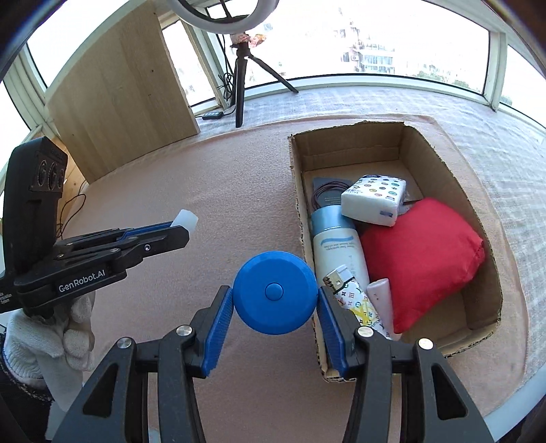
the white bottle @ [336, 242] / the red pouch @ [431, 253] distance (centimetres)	9
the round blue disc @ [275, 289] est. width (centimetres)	5
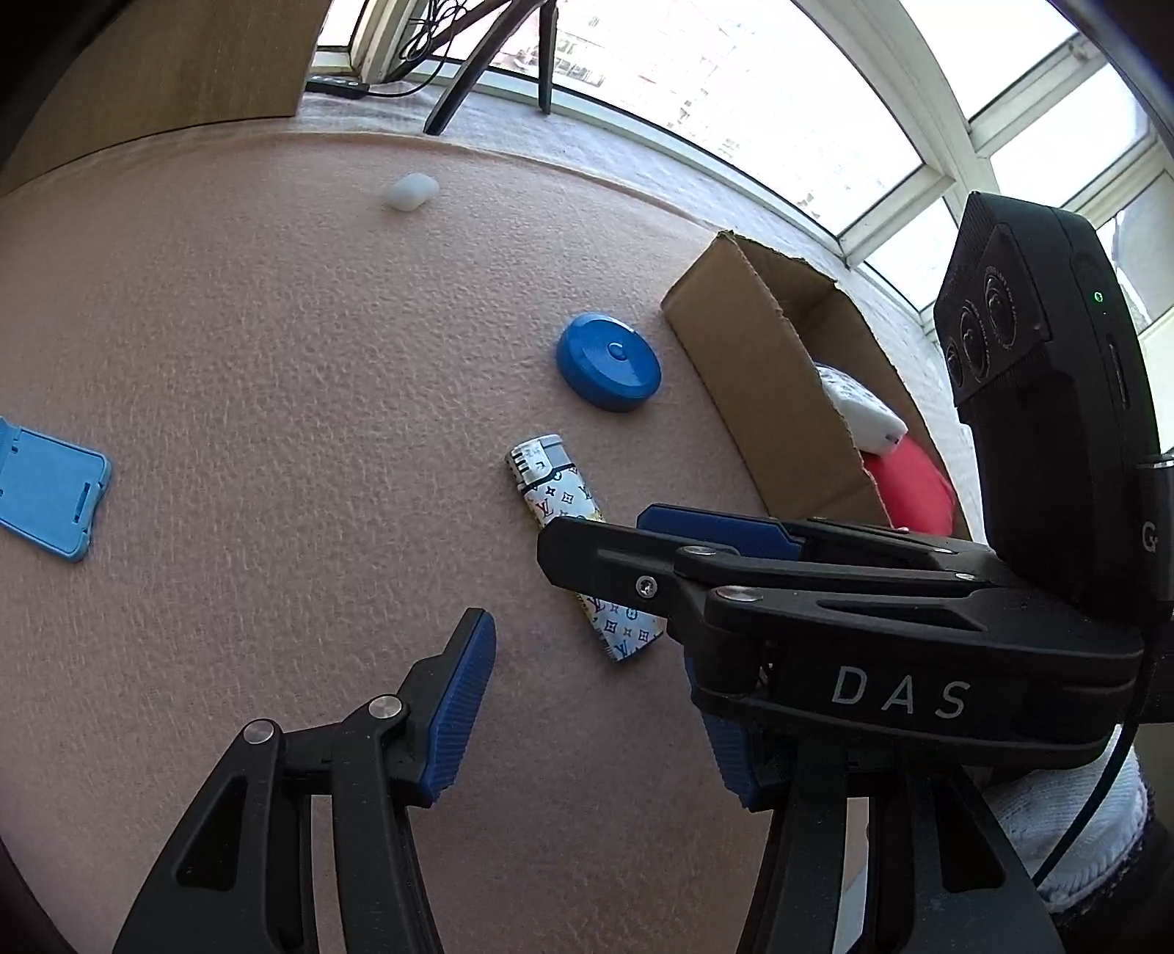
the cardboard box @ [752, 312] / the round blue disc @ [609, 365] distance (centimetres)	8
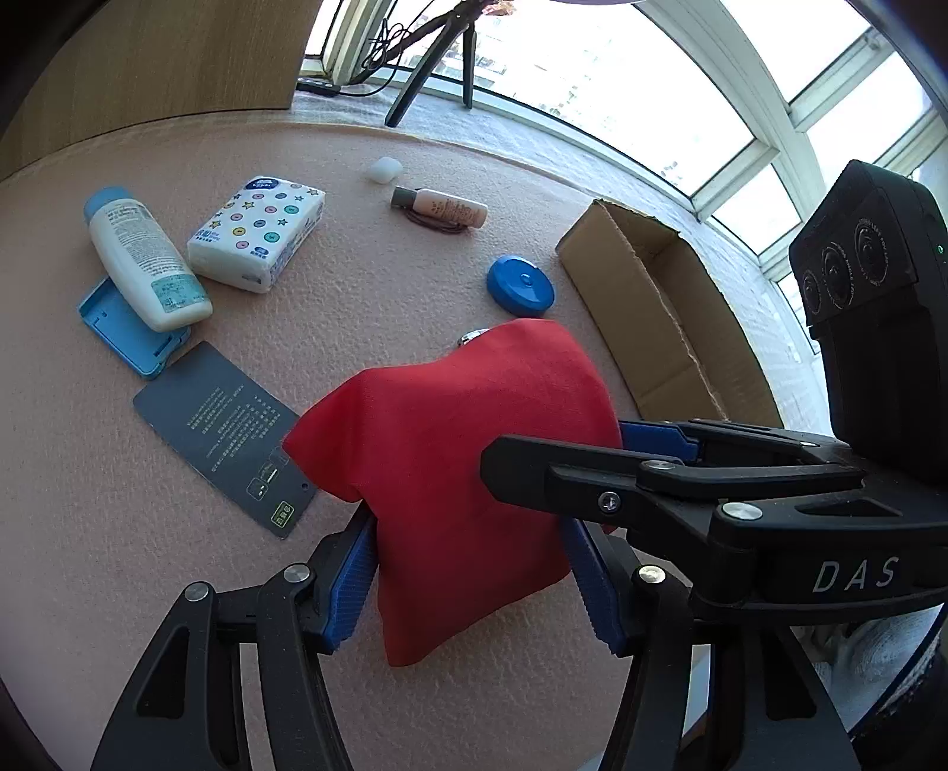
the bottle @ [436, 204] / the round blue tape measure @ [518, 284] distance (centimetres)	9
